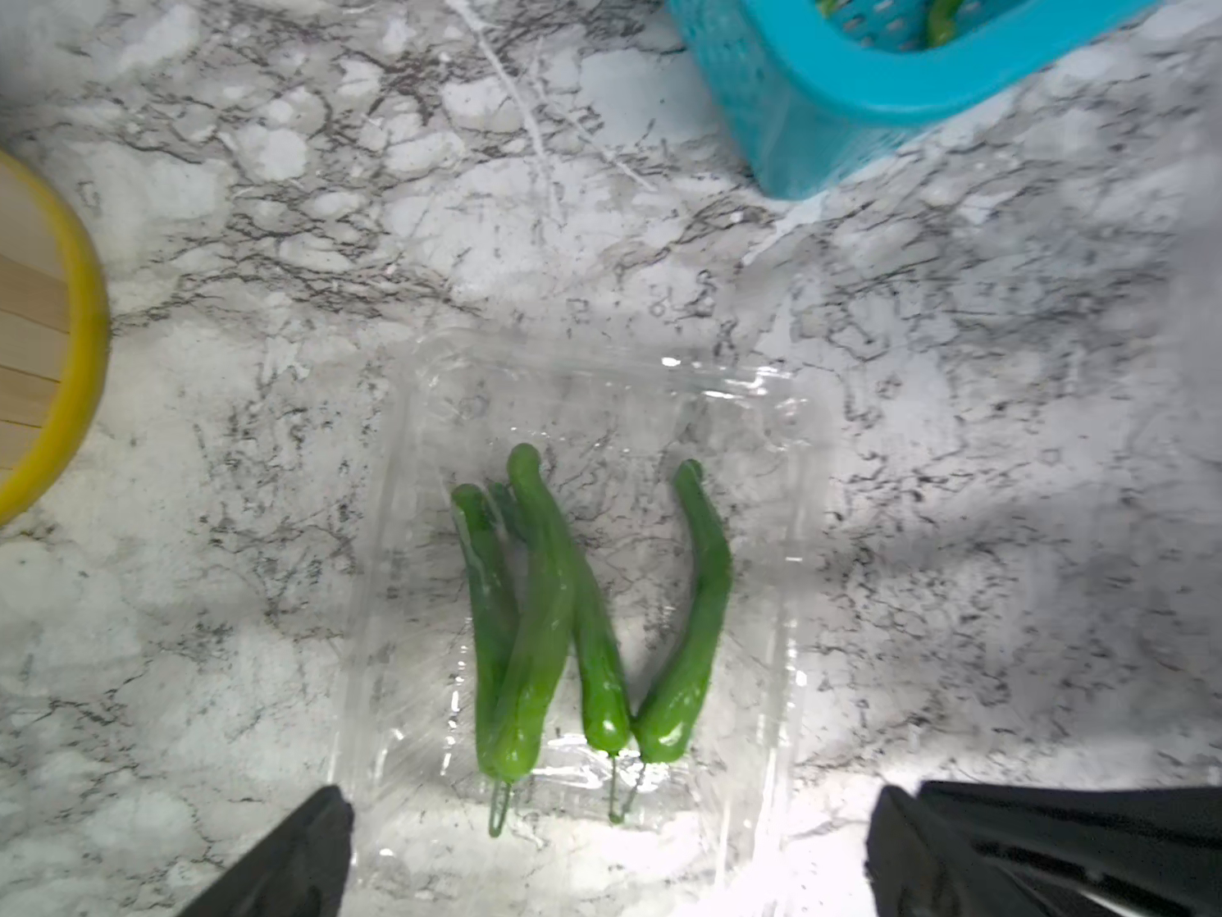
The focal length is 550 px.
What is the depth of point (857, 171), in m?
0.22
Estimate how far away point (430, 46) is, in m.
0.23
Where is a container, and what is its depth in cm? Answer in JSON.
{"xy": [571, 900], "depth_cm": 20.9}
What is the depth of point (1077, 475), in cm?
21.0
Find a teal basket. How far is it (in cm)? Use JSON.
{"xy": [833, 87], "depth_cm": 11.7}
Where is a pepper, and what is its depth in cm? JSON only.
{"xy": [543, 637], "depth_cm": 18.5}
